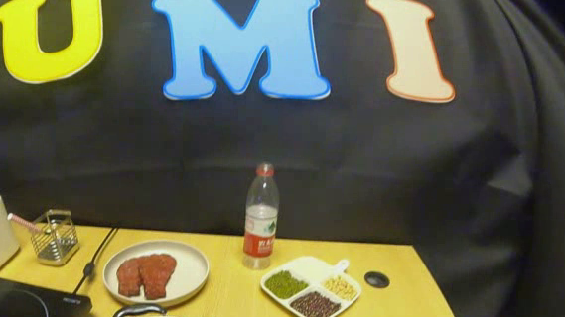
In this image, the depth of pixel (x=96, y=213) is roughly 67.9 cm.
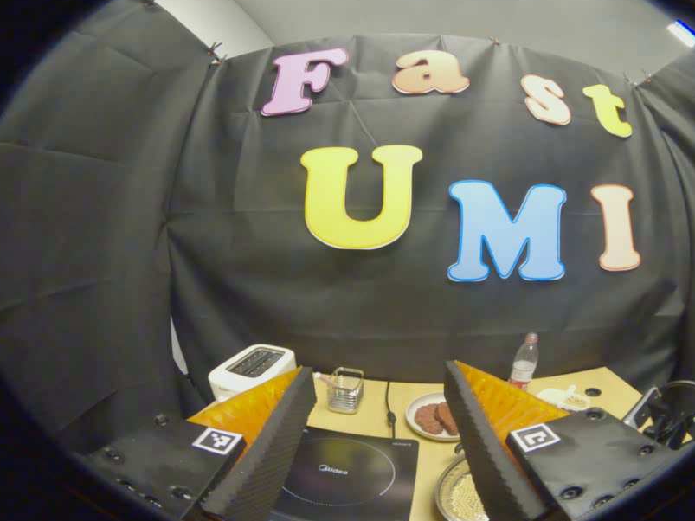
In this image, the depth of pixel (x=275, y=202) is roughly 77.8 cm.
